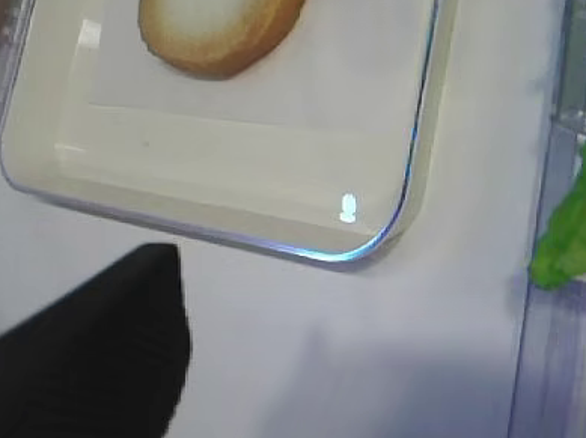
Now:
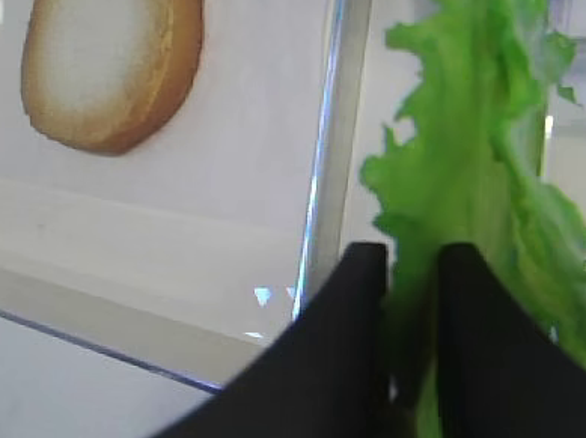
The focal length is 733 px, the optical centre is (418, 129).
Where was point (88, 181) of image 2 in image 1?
[194, 103]
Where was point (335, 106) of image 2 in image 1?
[434, 25]
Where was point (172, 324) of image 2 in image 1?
[273, 220]
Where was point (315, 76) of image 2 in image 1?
[414, 3]
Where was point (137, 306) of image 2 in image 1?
[238, 207]
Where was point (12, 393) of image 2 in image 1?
hidden
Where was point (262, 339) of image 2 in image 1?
[358, 227]
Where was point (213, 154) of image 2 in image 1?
[316, 73]
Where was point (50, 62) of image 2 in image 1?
out of view
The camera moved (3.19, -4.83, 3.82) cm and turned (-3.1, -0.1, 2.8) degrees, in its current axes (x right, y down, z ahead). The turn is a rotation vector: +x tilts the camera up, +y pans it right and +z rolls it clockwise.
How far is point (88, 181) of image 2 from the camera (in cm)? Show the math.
In image 1: (194, 103)
Lens distortion: small
Without the rotation = (194, 103) rotated by (3.1, 0.1, -2.8) degrees = (193, 74)
Disparity in y = 74 - 181 = -107 px
Pixels from centre = 74 - 129 = -55 px
Depth = (focal length × move down - pixels from centre × move ahead) / disparity = (733 × (-4.83) - (-55) × 3.82) / (-107) = (-3540.39 - (-210.1)) / (-107) = -3330.29 / (-107) = 31.1 cm
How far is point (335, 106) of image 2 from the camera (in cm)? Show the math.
In image 1: (434, 25)
Lens distortion: small
Without the rotation = (434, 25) rotated by (3.1, 0.1, -2.8) degrees = (429, -16)
Disparity in y = -16 - 106 = -122 px
Pixels from centre = -16 - 129 = -145 px
Depth = (focal length × move down - pixels from centre × move ahead) / disparity = (733 × (-4.83) - (-145) × 3.82) / (-122) = (-3540.39 - (-553.9)) / (-122) = -2986.49 / (-122) = 24.5 cm
